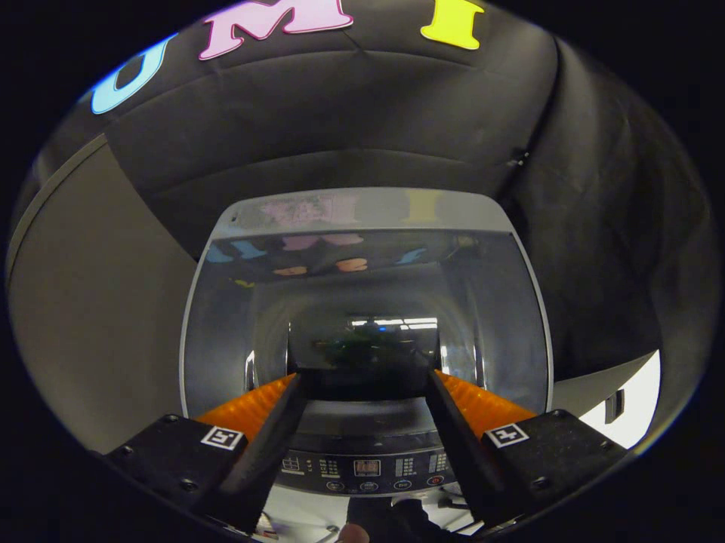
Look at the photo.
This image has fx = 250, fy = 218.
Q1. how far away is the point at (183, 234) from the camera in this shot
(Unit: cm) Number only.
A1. 73.7

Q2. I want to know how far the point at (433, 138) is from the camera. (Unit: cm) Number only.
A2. 56.2

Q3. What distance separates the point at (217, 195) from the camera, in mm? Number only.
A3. 633

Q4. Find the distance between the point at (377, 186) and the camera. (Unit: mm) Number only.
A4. 708

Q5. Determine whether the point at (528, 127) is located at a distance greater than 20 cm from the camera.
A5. yes

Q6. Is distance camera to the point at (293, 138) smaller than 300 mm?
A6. no

